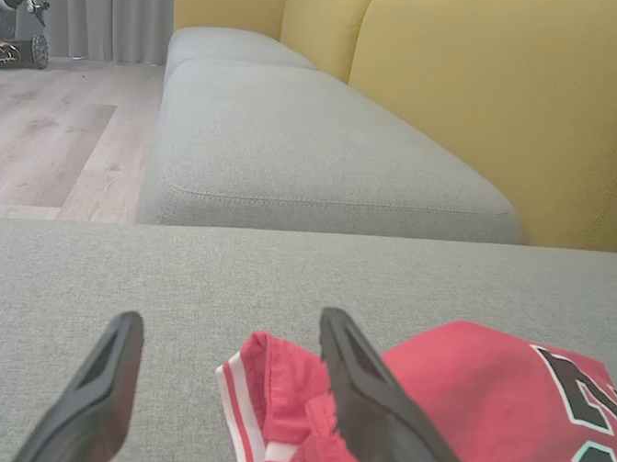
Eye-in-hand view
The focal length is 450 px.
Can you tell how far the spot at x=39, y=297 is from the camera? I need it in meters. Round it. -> It's roughly 0.27 m from the lens.
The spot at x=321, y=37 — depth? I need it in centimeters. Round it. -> Somewhere near 191 cm.
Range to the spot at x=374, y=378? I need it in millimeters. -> 83 mm.
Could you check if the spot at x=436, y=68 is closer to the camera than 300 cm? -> yes
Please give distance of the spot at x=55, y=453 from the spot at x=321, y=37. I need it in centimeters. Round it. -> The distance is about 202 cm.
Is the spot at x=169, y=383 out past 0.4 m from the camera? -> no
